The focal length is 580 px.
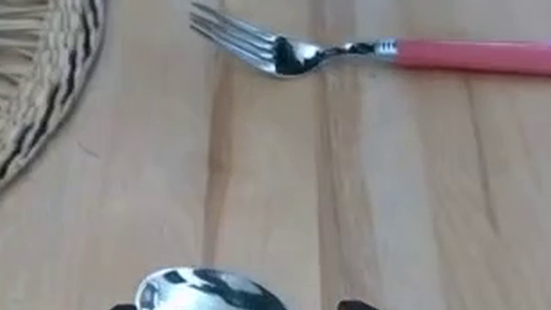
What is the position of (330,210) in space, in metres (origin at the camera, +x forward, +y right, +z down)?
(0.251, 0.022, 0.024)

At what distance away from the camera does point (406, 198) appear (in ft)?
0.84

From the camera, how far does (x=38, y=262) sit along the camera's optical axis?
8.81 inches

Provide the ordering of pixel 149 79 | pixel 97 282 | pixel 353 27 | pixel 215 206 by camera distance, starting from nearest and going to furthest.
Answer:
pixel 97 282 < pixel 215 206 < pixel 149 79 < pixel 353 27

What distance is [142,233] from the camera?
0.775ft

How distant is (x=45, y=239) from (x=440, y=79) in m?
0.20

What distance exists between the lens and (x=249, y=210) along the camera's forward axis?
24.7 centimetres

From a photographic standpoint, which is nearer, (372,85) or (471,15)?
(372,85)

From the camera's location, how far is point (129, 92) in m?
0.28

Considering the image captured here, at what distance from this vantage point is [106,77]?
28.5 centimetres

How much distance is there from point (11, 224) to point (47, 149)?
0.04 m

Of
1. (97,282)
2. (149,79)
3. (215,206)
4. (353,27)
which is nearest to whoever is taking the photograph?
(97,282)

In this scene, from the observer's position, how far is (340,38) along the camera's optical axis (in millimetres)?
311

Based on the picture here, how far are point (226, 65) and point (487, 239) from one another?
14.3 centimetres

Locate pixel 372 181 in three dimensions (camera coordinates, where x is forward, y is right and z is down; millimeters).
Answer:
(261, 41, 12)

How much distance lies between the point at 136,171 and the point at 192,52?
0.08 m

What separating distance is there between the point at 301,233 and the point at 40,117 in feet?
0.43

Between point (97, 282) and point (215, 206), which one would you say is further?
point (215, 206)

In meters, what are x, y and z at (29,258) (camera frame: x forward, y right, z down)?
(0.224, -0.101, 0.042)

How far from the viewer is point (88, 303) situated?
21.6cm

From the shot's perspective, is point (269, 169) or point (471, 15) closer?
point (269, 169)

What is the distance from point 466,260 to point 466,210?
2.4 centimetres

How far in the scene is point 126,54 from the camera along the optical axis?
295mm
